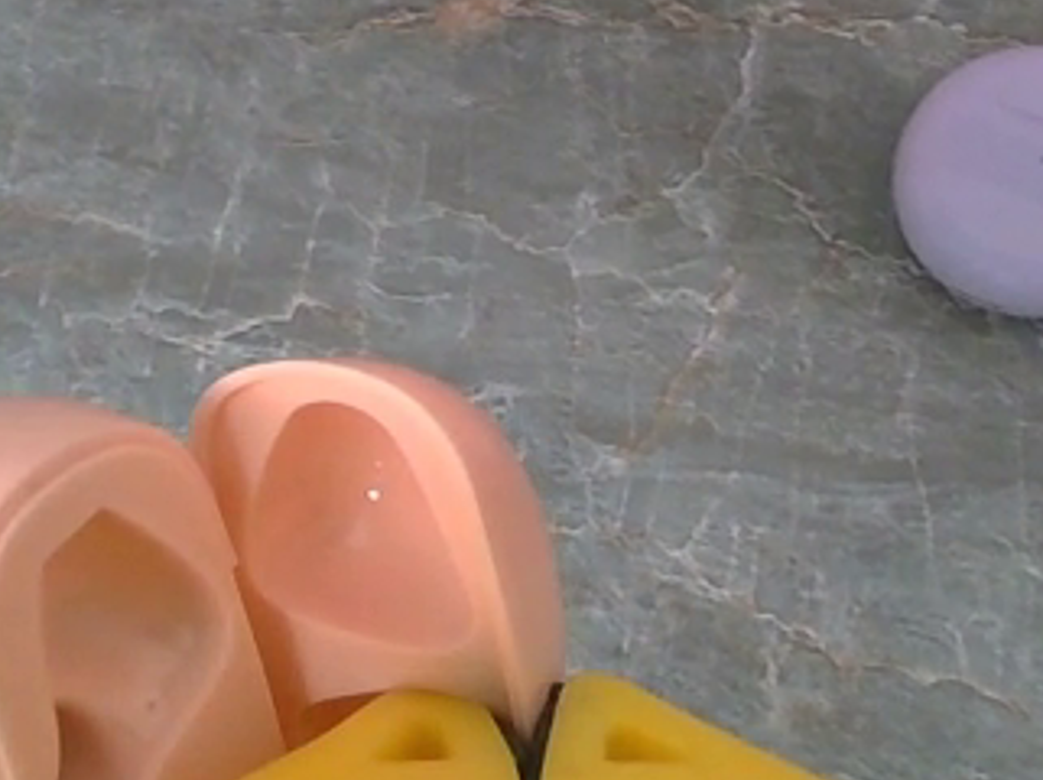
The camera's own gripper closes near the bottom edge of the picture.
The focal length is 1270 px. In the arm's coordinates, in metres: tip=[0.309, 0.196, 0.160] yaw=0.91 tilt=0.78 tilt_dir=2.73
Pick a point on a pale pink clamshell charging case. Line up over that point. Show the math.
Pale pink clamshell charging case: pixel (105, 671)
Going straight down, the gripper lands at: (725, 693)
Gap right in the picture: about -0.021 m
Gap up in the picture: about 0.005 m
Picture right, in the arm's axes = (cos(yaw), sin(yaw)) = (cos(0.91), sin(0.91)) = (0.614, 0.790)
Picture up, in the arm's axes = (-sin(yaw), cos(yaw)) = (-0.790, 0.614)
Move = gap right * picture right + gap up * picture up = -0.021 * (0.614, 0.790) + 0.005 * (-0.790, 0.614) = (-0.017, -0.014) m
Goal = tip + move = (0.309, 0.196) + (-0.017, -0.014) = (0.292, 0.182) m
Length of the move = sqrt((-0.017)^2 + (-0.014)^2) = 0.022 m
Already lined up (within 0.02 m)? 0.022 >= 0.02, so no
